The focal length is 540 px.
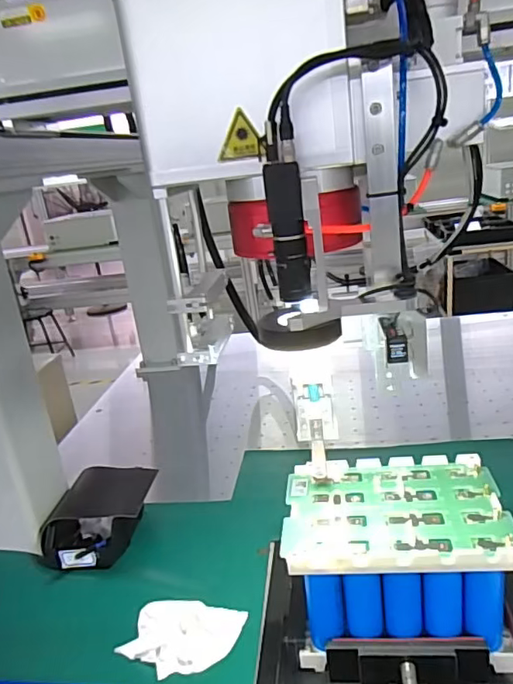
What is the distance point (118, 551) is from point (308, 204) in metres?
0.636

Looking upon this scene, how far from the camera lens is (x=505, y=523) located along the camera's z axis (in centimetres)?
56.9

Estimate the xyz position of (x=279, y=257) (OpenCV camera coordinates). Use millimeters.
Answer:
(19, -71, 452)

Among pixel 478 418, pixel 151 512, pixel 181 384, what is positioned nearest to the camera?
pixel 151 512

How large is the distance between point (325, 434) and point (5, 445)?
468 millimetres

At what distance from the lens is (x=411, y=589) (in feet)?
1.888

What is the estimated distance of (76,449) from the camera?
128.0 cm

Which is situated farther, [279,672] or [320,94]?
[279,672]

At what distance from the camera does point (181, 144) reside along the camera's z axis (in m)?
0.492

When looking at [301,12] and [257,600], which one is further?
[257,600]

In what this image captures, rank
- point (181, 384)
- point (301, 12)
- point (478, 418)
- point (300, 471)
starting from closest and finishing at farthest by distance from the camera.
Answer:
point (301, 12) → point (300, 471) → point (478, 418) → point (181, 384)

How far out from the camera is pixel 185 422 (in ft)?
5.526

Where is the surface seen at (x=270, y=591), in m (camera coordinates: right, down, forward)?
(0.020, 0.338, 0.732)

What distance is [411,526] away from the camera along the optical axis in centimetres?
58.6

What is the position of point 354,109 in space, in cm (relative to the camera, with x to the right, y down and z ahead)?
(8.4, -19.9, 45.4)

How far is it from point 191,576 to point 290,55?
2.250 ft

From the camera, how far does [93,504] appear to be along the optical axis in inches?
34.60

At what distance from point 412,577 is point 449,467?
0.156 m

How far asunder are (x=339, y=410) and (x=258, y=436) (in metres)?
0.354

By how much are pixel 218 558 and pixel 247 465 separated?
23.7 centimetres

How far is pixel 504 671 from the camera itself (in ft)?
1.859

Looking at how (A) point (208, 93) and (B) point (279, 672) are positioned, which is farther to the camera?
(B) point (279, 672)

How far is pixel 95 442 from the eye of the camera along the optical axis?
4.485 feet
